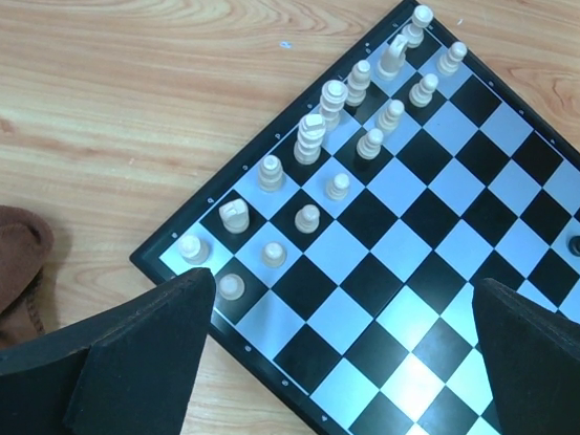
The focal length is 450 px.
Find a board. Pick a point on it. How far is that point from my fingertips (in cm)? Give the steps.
Where the fingertips would meet: at (341, 285), depth ≈ 14.9 cm
Board: at (436, 236), depth ≈ 31.5 cm
Ahead = object depth − fingertip depth = 31.5 − 14.9 = 16.6 cm
Right of the fingertips ≈ 6.5 cm
Down from the fingertips ≈ -1.3 cm
Distance = √(ahead² + right² + down²) = √(16.6² + 6.5² + (-1.3)²) = 17.9 cm
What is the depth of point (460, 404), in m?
0.297
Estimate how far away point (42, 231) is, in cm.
26.9
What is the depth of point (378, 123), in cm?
31.6
